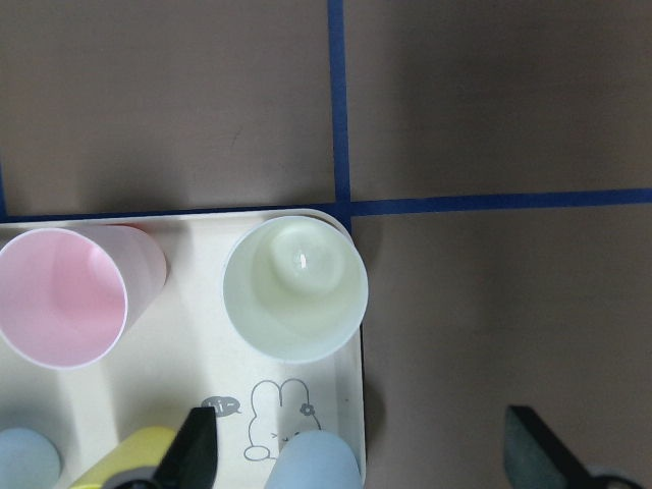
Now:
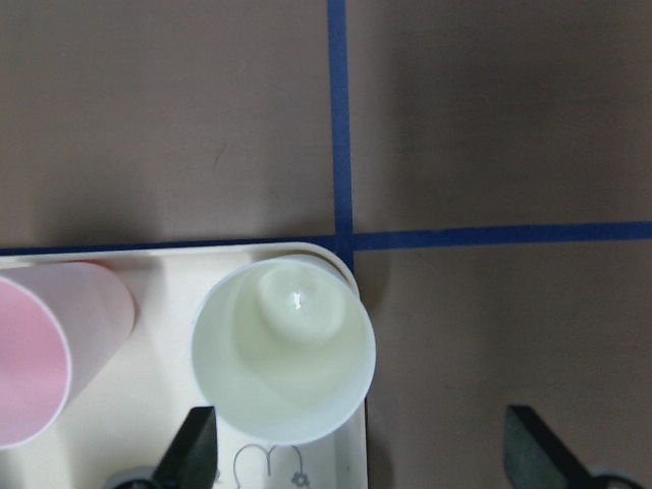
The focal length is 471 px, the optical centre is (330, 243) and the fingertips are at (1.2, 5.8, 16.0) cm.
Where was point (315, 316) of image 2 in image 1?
[319, 271]
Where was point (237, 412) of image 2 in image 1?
[258, 340]
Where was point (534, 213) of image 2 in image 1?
[520, 183]
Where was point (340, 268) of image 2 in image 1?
[340, 230]
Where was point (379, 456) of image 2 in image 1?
[374, 391]
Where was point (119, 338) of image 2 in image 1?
[156, 289]
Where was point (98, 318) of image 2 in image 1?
[140, 270]
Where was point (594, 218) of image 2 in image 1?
[580, 187]
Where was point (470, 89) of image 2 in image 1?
[460, 78]
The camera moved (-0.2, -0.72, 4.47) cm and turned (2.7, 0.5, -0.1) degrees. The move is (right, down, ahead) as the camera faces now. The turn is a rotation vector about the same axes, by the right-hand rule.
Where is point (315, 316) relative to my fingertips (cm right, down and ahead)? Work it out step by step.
Match in image 1: (319, 271)
Lens distortion: small
With the camera's turn undone = (319, 271) rotated by (-2.7, -0.5, 0.1) degrees = (315, 293)
Shift in y = 293 - 316 = -23 px
Pixels from centre = 293 - 243 = 50 px
Depth = (focal length * move down - pixels from centre * move ahead) / shift = (471 * (-0.72) - 50 * 4.47) / (-23) = (-339.12 - 223.5) / (-23) = -562.62 / (-23) = 24.5 cm
Right of the camera = (x - centre x) * depth / focal length = (315 - 330) * 24.5 / 471 = -0.8 cm
Down from the camera = (y - centre y) * depth / focal length = (316 - 243) * 24.5 / 471 = 3.8 cm
Offset = (right, down, depth) - fingertips = (-0.8, 3.8, 24.5) - (1.2, 5.8, 16.0) = (-2.0, -2.0, 8.5) cm
Between the fingers? no
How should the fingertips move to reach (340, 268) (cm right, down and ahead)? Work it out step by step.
Match in image 1: (340, 230)
Lens distortion: small
With the camera's turn undone = (340, 230) rotated by (-2.7, -0.5, 0.1) degrees = (336, 252)
Shift in y = 252 - 268 = -16 px
Pixels from centre = 252 - 243 = 9 px
Depth = (focal length * move down - pixels from centre * move ahead) / shift = (471 * (-0.72) - 9 * 4.47) / (-16) = (-339.12 - 40.23) / (-16) = -379.35 / (-16) = 23.7 cm
Right of the camera = (x - centre x) * depth / focal length = (340 - 330) * 23.7 / 471 = 0.5 cm
Down from the camera = (y - centre y) * depth / focal length = (268 - 243) * 23.7 / 471 = 1.3 cm
Offset = (right, down, depth) - fingertips = (0.5, 1.3, 23.7) - (1.2, 5.8, 16.0) = (-0.7, -4.5, 7.7) cm
Between the fingers? no
